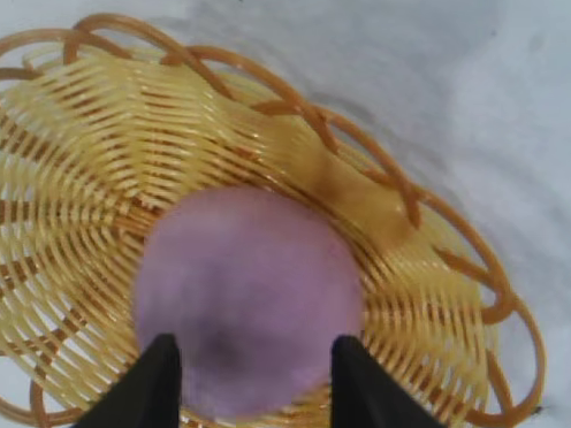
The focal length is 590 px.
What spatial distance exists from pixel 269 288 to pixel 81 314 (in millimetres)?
70

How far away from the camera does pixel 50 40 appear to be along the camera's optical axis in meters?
0.172

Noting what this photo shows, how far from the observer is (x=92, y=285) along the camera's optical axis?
0.575ft

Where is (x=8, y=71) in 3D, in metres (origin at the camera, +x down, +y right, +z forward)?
(-0.043, -0.083, 0.176)

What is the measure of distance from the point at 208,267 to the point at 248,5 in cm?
7.6

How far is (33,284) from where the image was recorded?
0.168 m

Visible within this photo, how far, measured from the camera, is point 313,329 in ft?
0.462

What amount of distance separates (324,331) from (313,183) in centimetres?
3.9

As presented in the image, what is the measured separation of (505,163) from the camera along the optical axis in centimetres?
16.6

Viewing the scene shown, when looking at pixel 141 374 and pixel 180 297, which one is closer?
pixel 141 374

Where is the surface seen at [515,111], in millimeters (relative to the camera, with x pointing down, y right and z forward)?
(-28, 62, 164)

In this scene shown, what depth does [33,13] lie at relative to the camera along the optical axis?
0.174 metres

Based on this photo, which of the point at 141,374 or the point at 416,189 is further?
the point at 416,189

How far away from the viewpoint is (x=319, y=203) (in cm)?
15.8

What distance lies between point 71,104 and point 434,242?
0.100m

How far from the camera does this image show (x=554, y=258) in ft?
0.558

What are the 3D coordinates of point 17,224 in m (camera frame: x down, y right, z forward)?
(0.003, -0.076, 0.166)

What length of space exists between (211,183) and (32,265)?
60 millimetres

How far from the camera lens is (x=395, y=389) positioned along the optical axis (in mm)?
98
